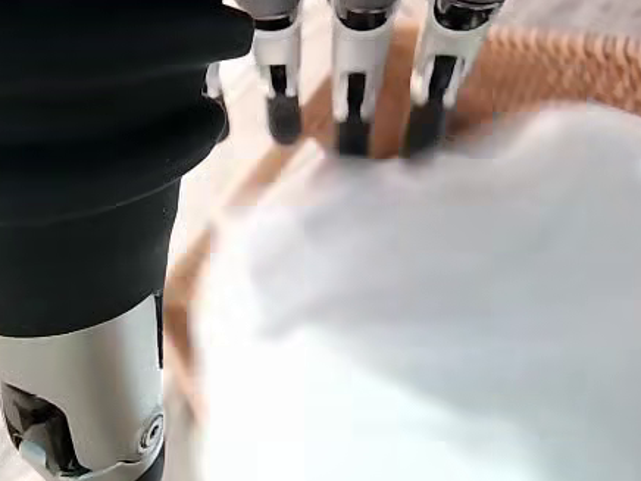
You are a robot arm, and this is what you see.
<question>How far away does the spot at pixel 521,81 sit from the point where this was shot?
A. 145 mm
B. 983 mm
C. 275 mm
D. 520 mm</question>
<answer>C</answer>
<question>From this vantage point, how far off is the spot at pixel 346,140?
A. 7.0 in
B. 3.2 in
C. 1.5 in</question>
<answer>A</answer>
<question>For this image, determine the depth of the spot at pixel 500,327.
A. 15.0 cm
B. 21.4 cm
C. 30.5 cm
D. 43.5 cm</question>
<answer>A</answer>
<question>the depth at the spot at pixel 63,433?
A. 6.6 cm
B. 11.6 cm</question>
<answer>A</answer>
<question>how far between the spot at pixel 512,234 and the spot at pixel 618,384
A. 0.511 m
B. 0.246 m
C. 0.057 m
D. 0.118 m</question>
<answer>C</answer>
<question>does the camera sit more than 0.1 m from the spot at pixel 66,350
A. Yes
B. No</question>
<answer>B</answer>
